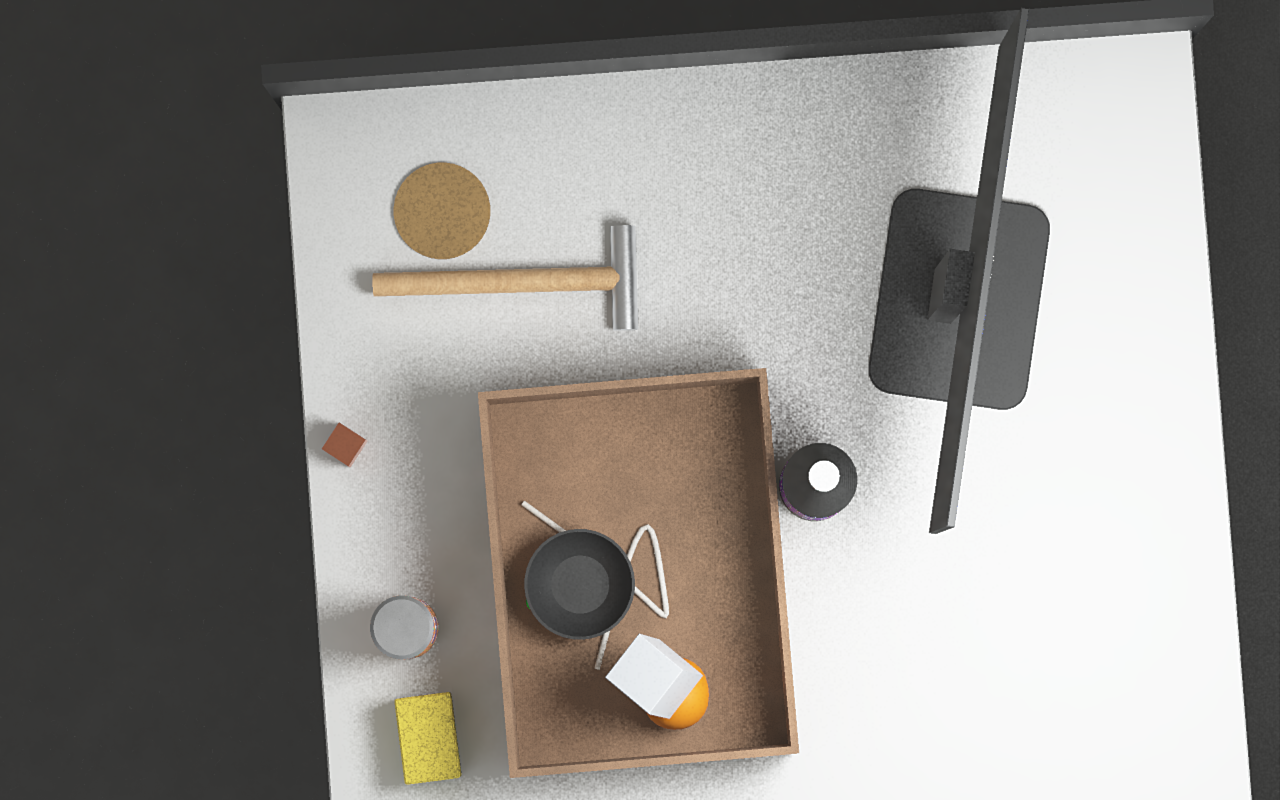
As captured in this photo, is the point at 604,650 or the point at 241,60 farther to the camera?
the point at 241,60

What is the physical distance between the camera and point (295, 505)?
580.5cm

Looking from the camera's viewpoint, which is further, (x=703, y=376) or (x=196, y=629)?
(x=196, y=629)

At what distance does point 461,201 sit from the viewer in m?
5.12

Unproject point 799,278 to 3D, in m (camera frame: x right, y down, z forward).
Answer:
(0.169, -0.129, 5.121)

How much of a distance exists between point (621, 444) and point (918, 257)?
0.37m

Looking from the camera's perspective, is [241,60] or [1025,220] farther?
[241,60]

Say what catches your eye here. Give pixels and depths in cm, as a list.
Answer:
- cube (344, 444): 508.0 cm
- bottle (818, 482): 480.9 cm

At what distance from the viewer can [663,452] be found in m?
5.11

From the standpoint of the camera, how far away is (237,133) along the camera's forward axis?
19.118 feet

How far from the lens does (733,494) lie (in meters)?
5.11

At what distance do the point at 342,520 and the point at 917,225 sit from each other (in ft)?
2.25

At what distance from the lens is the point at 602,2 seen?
5.83 metres

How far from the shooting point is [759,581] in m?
5.10

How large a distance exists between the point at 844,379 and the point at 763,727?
1.241 feet

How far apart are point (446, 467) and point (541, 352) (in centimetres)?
15.8

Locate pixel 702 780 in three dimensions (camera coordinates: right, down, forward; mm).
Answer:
(66, 402, 5095)

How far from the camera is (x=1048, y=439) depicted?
5.11 metres
